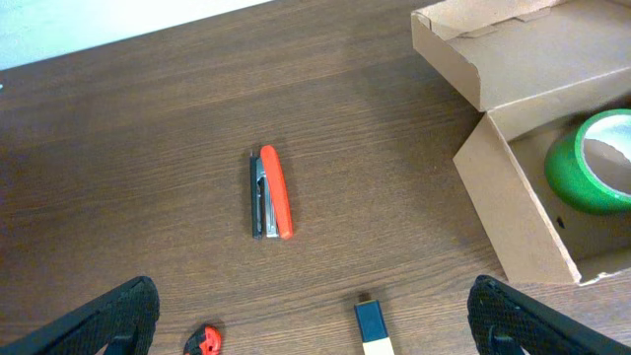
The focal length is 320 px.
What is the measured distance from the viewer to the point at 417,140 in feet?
1.188

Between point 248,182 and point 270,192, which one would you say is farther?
point 248,182

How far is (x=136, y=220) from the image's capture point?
0.378 m

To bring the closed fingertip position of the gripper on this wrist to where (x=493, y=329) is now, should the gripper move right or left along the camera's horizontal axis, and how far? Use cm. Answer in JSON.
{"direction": "right", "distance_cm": 4.7}

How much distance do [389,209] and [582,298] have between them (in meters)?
0.191

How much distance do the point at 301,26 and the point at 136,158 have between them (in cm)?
27.8

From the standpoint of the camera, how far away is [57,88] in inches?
18.08

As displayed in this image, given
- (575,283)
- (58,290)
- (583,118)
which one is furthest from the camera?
(58,290)

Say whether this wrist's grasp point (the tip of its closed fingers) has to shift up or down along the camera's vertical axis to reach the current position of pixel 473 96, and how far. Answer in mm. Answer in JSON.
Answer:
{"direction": "up", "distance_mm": 100}

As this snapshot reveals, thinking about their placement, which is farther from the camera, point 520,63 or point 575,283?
point 520,63

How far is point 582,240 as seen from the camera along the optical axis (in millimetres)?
307

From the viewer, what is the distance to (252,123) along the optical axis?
1.303 feet

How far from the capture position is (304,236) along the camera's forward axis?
1.133 feet

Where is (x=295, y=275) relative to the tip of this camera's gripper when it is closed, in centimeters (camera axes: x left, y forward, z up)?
(2.1, 23.9, -6.8)

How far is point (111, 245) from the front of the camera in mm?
372

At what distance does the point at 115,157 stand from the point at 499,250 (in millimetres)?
456

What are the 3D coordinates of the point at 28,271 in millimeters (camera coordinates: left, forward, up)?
(342, 376, -110)

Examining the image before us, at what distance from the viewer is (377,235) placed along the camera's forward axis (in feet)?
1.101

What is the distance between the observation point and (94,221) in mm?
385

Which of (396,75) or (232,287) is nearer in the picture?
(232,287)

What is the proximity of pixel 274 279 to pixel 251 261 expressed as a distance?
3.2cm

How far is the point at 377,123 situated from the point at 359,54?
101 mm

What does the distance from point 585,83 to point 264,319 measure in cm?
35.5

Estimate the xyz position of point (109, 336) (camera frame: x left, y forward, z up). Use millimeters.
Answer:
(48, 74, -37)

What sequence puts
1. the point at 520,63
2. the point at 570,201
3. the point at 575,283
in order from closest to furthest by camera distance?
the point at 575,283
the point at 520,63
the point at 570,201

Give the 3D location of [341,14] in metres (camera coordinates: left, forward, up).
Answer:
(-0.034, 0.433, 0.223)

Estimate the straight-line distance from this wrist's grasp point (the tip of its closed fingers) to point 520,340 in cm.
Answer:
5.3
